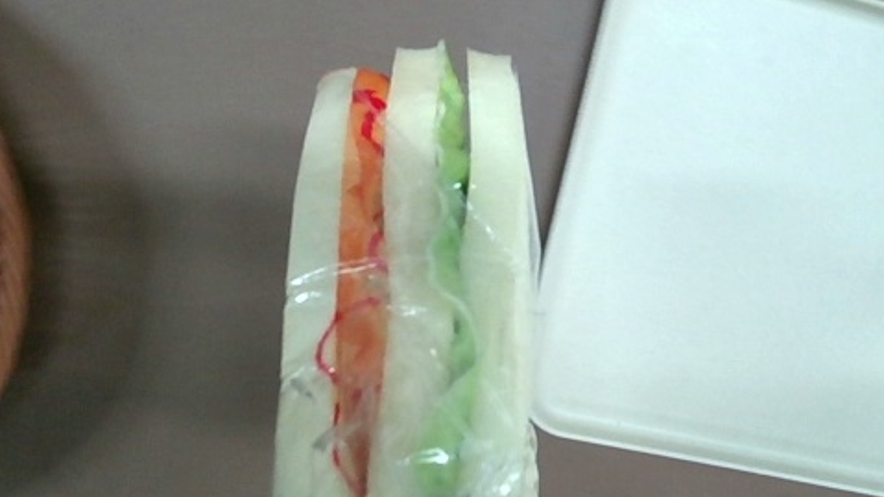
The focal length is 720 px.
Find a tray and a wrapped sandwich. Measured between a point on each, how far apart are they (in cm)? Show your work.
Tray: pixel (833, 237), depth ≈ 39.6 cm
Wrapped sandwich: pixel (412, 357), depth ≈ 12.8 cm
Gap in the image plane ≈ 19.2 cm
Depth gap = 39.6 − 12.8 = 26.8 cm
Straight-line distance = √(gap in the image plane² + depth gap²) = √(19.2² + 26.8²) = 33.0 cm
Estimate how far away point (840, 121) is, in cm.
38.6
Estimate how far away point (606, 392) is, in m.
0.399
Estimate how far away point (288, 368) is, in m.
0.128
